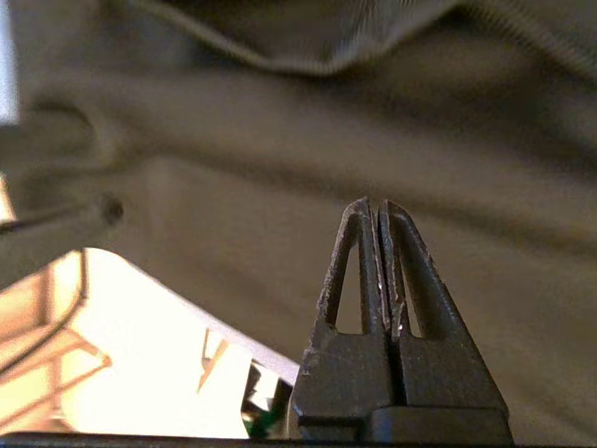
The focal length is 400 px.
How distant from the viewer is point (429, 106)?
18.2 centimetres

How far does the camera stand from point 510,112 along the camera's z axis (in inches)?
6.72

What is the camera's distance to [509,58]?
6.50 inches

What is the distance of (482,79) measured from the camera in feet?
0.57

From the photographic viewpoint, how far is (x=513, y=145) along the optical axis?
16.7 centimetres
